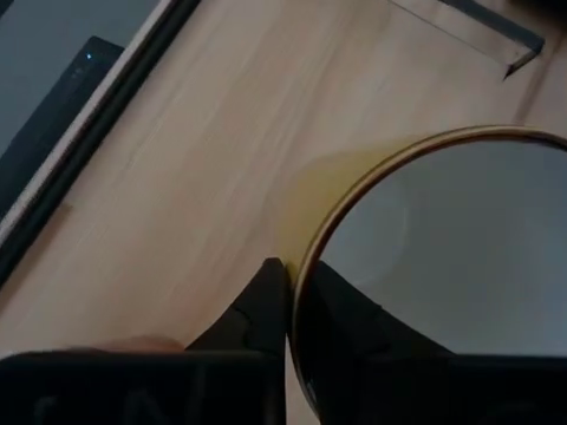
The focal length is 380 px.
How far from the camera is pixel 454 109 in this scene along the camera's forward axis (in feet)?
0.925

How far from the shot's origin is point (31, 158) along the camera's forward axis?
0.715 m

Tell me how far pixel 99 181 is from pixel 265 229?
0.787 feet

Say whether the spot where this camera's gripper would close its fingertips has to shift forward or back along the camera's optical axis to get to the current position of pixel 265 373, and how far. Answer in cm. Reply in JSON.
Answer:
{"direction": "back", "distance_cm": 7.5}

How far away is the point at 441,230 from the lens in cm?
15.1

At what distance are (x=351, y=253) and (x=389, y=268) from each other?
0.055 feet

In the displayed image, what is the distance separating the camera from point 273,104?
10.69 inches

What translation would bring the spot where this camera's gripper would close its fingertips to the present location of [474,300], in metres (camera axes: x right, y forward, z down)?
(0.067, 0.037, 0.013)

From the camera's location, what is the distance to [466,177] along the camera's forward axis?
135mm

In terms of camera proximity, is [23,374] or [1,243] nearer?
[23,374]

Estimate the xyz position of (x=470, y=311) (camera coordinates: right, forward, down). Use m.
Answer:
(0.070, 0.146, 0.037)

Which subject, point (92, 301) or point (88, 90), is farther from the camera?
point (88, 90)

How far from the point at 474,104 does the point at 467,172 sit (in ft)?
0.590

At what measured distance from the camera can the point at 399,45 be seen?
28.6cm

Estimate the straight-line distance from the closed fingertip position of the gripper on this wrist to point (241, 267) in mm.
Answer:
153

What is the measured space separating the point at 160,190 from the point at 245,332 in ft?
0.712

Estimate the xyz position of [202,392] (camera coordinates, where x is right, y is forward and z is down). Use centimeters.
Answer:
(-0.7, 3.4, 1.7)

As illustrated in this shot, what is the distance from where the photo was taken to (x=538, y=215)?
0.132 metres

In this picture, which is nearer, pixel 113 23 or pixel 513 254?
pixel 513 254

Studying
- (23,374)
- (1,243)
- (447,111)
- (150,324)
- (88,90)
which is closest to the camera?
(23,374)

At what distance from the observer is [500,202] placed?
0.444 ft

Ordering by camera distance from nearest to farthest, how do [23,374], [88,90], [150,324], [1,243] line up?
1. [23,374]
2. [150,324]
3. [1,243]
4. [88,90]

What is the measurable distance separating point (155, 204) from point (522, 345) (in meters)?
0.220

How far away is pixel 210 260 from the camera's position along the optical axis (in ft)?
0.845

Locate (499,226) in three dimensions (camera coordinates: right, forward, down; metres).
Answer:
(0.077, 0.140, 0.005)

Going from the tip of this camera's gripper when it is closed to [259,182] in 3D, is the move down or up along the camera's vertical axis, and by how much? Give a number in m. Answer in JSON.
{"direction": "up", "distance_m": 0.041}

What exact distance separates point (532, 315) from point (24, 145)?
0.857 metres
